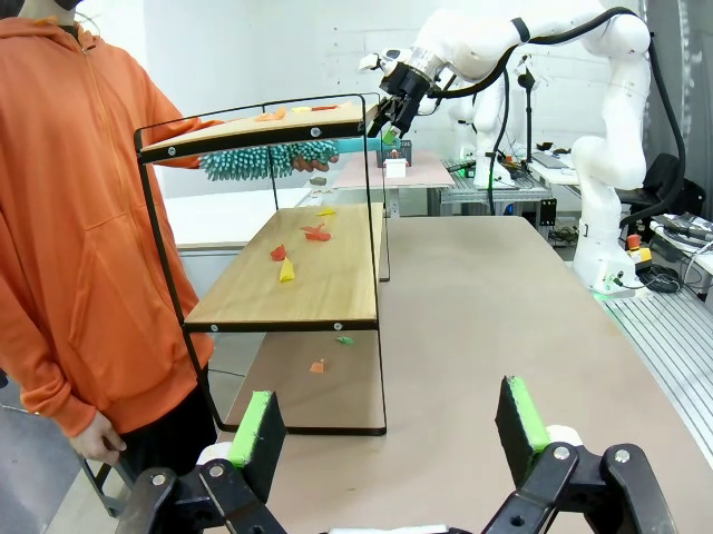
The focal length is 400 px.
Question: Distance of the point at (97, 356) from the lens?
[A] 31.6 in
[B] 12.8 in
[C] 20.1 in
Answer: [C] 20.1 in

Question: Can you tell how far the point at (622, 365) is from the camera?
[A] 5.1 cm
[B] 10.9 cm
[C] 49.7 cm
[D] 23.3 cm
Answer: [C] 49.7 cm

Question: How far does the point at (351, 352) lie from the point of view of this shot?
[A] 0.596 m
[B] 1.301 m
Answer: [A] 0.596 m

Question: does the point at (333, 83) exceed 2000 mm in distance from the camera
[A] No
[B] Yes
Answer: [B] Yes

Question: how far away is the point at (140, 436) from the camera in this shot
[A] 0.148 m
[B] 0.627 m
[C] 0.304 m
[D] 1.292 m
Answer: [B] 0.627 m

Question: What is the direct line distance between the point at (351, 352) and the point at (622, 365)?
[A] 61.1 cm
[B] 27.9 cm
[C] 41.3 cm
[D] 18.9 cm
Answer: [C] 41.3 cm

